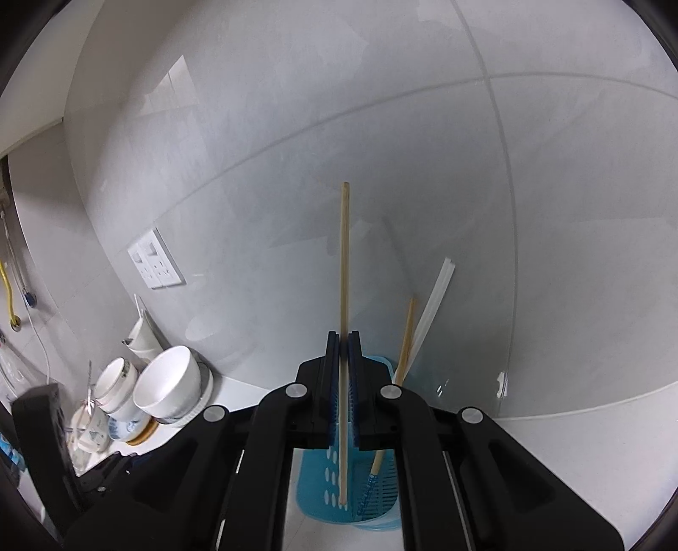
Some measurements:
Say how far the spot at pixel (388, 407) is from the holder at (322, 479). Use cm.
Answer:
Roughly 17.2 centimetres in a straight line.
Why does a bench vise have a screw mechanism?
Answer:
Turning the screw moves the jaws together so they hold a workpiece firmly.
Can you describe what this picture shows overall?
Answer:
A black gripper reaches toward a blue plastic container with holes in it, and thin sticks stand upright around it. White bowls and cups are grouped on the left, near a white switch panel. Large glossy grey tiles cover the wall behind.
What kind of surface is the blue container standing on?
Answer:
A smooth white countertop
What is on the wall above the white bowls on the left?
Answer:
A white switch panel
